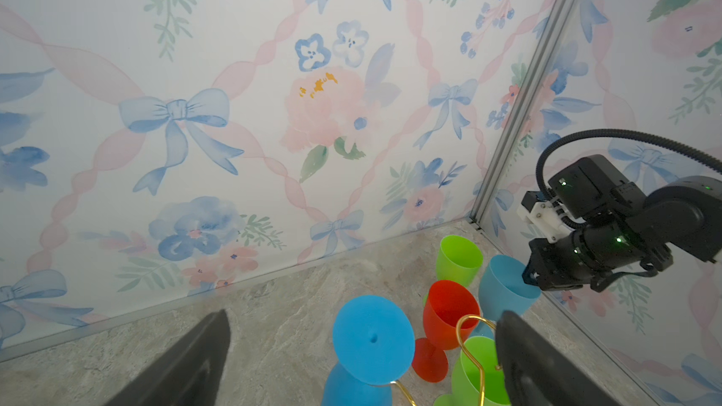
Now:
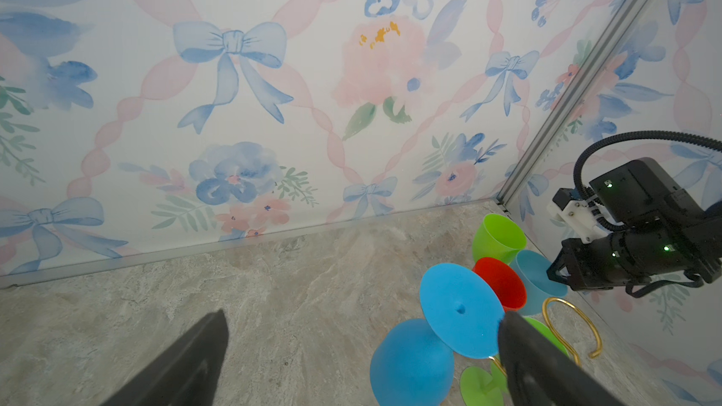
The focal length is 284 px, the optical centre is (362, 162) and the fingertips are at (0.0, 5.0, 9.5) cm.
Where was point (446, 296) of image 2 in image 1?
[359, 328]
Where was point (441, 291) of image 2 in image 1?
[353, 324]
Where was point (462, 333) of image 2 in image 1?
[371, 361]
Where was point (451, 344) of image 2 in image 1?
[356, 374]
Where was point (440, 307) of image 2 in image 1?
[351, 340]
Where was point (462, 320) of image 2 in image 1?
[373, 349]
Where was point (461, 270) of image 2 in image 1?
[378, 300]
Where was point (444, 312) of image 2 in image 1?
[355, 344]
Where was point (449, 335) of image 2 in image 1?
[358, 366]
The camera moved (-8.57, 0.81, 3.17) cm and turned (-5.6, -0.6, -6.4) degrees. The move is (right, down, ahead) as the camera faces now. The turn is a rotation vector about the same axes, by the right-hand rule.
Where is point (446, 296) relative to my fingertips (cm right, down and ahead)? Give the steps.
Same point in image 1: (359, 328)
Lens distortion: small
Without the rotation = (359, 328) rotated by (5.6, 0.6, 6.4) degrees = (346, 292)
Shift in x = 346 - 446 = -100 px
Pixels from centre = 346 - 362 = -16 px
Depth = (focal length · move right - pixels from centre · move ahead) / shift = (284 · (-8.57) - (-16) · 3.17) / (-100) = (-2433.88 - (-50.72)) / (-100) = -2383.16 / (-100) = 23.8 cm
Right of the camera ≈ 7.0 cm
Down from the camera ≈ 10.5 cm
From the fingertips = (right, down, depth) - fingertips = (7.0, 10.5, 23.8) - (0.0, 5.0, 9.5) = (7.0, 5.5, 14.3) cm
Would the fingertips close on that exact spot? no
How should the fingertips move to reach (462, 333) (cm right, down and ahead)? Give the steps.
Same point in image 1: (371, 361)
Lens distortion: small
Without the rotation = (371, 361) rotated by (5.6, 0.6, 6.4) degrees = (354, 322)
Shift in x = 354 - 462 = -108 px
Pixels from centre = 354 - 362 = -8 px
Depth = (focal length · move right - pixels from centre · move ahead) / shift = (284 · (-8.57) - (-8) · 3.17) / (-108) = (-2433.88 - (-25.36)) / (-108) = -2408.52 / (-108) = 22.3 cm
Right of the camera ≈ 7.8 cm
Down from the camera ≈ 12.6 cm
From the fingertips = (right, down, depth) - fingertips = (7.8, 12.6, 22.3) - (0.0, 5.0, 9.5) = (7.8, 7.6, 12.8) cm
Would the fingertips close on that exact spot? no
